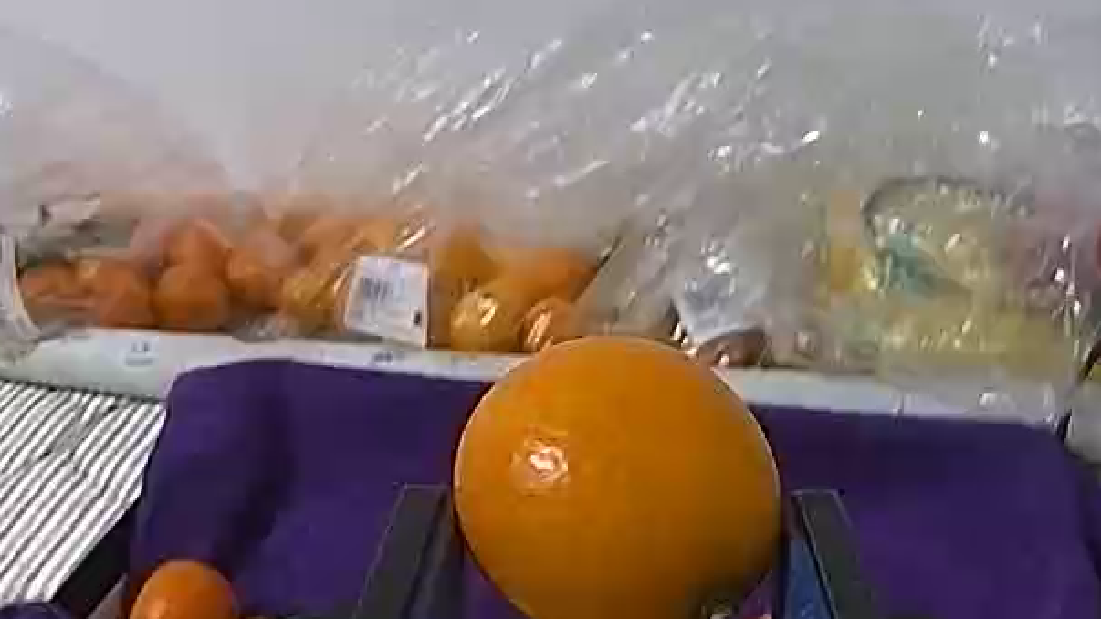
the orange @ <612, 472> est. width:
1.3 in
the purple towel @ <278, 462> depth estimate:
17.2 in
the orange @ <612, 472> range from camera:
4.1 in
